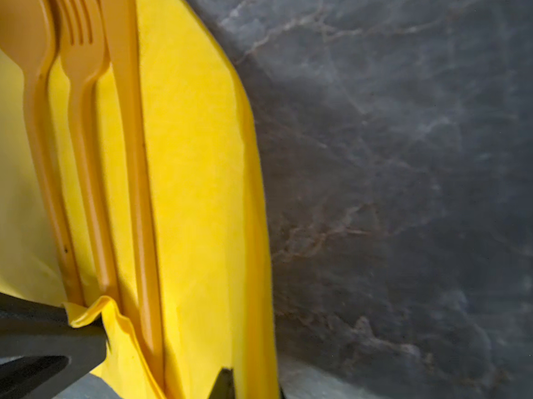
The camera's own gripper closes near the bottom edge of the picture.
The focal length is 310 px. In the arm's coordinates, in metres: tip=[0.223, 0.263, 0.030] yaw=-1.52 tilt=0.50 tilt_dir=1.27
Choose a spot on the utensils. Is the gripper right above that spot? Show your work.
Utensils: at (86, 137)
Where the gripper would land: (266, 345)
Gap right in the image ≈ -0.072 m
Gap up in the image ≈ 0.066 m
Image right, in the arm's axes = (cos(yaw), sin(yaw)) = (cos(-1.52), sin(-1.52)) = (0.051, -0.999)
Image up, in the arm's axes = (-sin(yaw), cos(yaw)) = (0.999, 0.051)
Move = gap right × image right + gap up × image up = -0.072 × (0.051, -0.999) + 0.066 × (0.999, 0.051) = (0.062, 0.075) m
New position = tip + move = (0.223, 0.263) + (0.062, 0.075) = (0.285, 0.338) m
Length of the move = √(0.062² + 0.075²) = 0.097 m
Lined up (within 0.02 m)? 0.097 ≥ 0.02, so no
